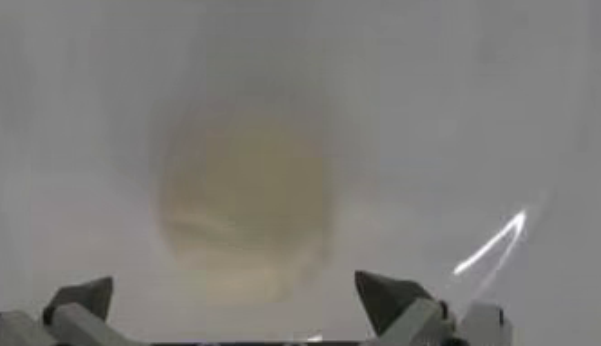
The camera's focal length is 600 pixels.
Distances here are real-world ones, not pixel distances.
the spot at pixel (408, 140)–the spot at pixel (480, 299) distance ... 9.5 centimetres.
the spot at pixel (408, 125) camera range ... 29.9 centimetres.
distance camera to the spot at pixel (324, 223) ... 29.2 centimetres.
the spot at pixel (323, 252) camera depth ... 29.4 centimetres.
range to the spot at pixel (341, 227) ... 29.6 centimetres.
